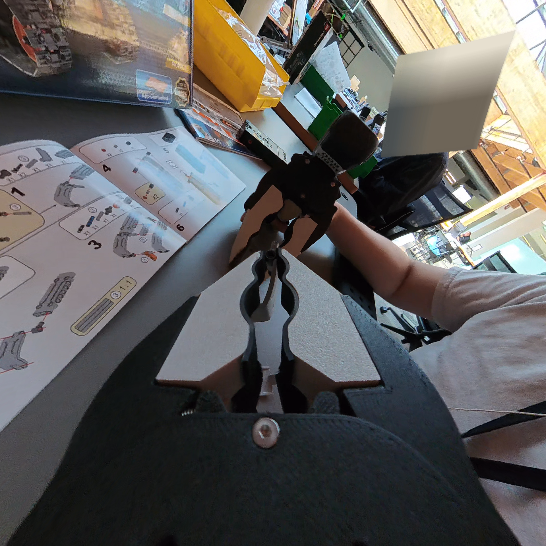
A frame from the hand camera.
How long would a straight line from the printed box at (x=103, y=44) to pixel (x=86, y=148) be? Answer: approximately 92 millimeters
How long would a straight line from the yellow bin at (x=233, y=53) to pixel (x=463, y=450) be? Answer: approximately 646 millimeters
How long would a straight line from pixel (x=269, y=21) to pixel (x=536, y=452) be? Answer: approximately 5284 millimeters
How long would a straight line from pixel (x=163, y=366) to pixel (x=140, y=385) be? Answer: approximately 7 millimeters
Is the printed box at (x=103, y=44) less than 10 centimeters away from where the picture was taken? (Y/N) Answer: N
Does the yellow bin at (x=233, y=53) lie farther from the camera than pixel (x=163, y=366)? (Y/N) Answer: Y
